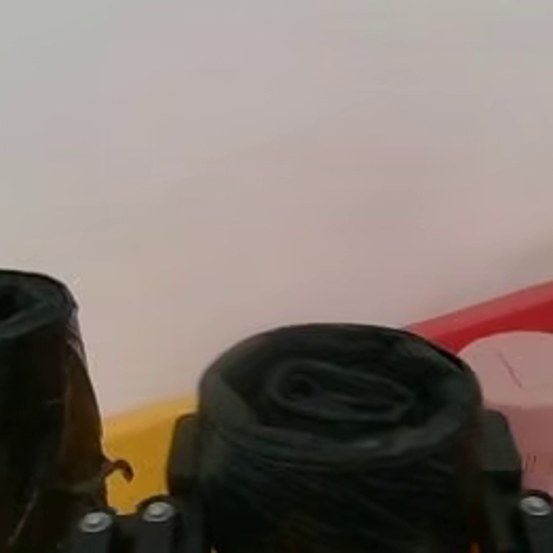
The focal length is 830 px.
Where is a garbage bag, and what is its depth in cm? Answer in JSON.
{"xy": [340, 429], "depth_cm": 15.0}
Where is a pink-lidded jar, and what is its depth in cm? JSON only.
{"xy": [537, 376], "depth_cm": 29.4}
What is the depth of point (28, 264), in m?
0.353
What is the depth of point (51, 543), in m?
0.197
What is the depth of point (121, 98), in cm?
34.6
